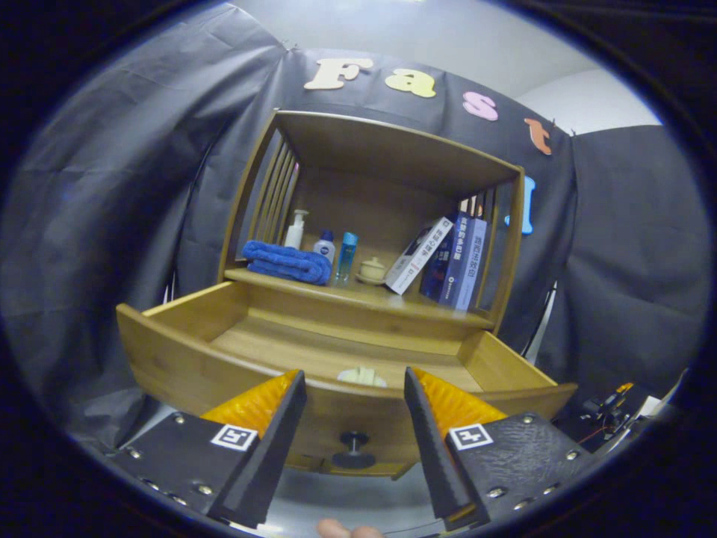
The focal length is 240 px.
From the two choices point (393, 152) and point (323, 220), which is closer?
point (393, 152)

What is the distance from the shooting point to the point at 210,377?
0.16 meters

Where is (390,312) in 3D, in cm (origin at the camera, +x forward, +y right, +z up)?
(41.1, 5.6, -8.6)

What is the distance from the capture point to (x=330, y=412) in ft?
0.53

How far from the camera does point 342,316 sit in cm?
50.1

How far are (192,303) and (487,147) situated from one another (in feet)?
3.88

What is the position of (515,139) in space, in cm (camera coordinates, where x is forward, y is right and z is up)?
(86.3, 78.1, 75.9)

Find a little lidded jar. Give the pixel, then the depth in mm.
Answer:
(373,269), 654 mm

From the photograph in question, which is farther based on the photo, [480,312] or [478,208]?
[478,208]

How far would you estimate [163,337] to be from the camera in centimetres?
16.0

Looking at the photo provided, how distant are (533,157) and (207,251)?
1.52 meters

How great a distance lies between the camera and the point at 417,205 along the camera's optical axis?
0.77 meters

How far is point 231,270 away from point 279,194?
29.3 centimetres

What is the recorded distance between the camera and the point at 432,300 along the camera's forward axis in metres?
0.62

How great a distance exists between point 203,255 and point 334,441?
0.76 metres

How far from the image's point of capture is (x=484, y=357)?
1.312ft

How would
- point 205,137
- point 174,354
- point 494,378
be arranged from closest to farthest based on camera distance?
point 174,354, point 494,378, point 205,137

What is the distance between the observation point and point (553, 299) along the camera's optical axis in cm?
95.8
